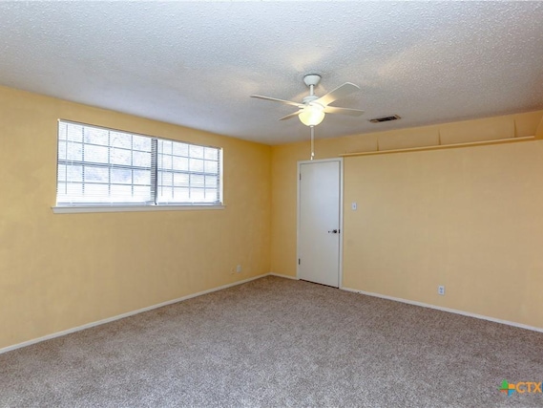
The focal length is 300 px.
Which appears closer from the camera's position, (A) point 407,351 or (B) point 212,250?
(A) point 407,351

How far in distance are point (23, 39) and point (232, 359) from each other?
285 centimetres

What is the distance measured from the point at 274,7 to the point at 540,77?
2410 mm

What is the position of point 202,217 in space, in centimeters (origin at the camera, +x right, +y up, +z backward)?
(-104, -20, -462)

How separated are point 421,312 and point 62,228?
4.30 meters

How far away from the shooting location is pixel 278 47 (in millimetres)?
2078

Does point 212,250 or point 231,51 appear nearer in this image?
point 231,51

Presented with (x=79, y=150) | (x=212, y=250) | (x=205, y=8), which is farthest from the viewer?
(x=212, y=250)

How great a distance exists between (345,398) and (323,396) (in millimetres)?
155

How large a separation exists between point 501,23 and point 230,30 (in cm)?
161

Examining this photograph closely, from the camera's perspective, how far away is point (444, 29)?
72.9 inches

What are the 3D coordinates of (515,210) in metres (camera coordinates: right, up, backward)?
(2.82, -0.08, -3.49)

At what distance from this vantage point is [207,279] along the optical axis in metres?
4.69

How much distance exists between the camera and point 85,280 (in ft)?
11.1

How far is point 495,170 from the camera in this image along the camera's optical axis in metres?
3.60

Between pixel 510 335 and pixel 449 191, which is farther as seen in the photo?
pixel 449 191

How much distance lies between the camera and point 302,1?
161cm

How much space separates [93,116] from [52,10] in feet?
6.28

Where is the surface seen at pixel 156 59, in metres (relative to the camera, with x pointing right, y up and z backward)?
(-0.86, 1.07, -2.28)

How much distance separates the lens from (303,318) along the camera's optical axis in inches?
144

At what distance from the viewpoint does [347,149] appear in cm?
491

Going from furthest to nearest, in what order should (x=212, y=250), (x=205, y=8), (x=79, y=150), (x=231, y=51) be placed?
(x=212, y=250) > (x=79, y=150) > (x=231, y=51) > (x=205, y=8)

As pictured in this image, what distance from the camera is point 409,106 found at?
3.32 m
